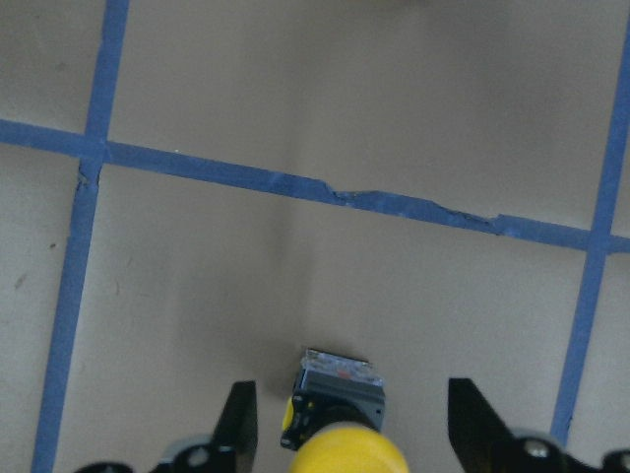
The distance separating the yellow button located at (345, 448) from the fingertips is 2 cm.
